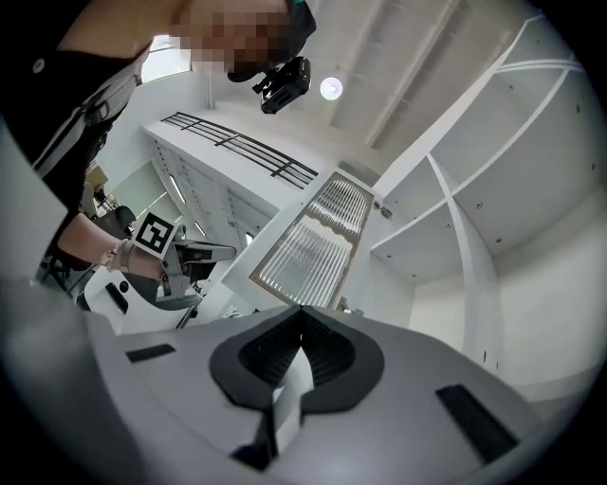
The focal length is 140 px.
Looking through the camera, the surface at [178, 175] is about 10 feet away.
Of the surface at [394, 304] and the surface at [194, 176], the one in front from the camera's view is the surface at [394, 304].
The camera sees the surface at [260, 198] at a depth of 6 feet.
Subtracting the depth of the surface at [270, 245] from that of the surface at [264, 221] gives 8 feet.
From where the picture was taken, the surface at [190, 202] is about 15 feet away.
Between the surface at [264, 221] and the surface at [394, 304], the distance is 9 feet.
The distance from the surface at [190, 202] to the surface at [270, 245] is 20 feet.
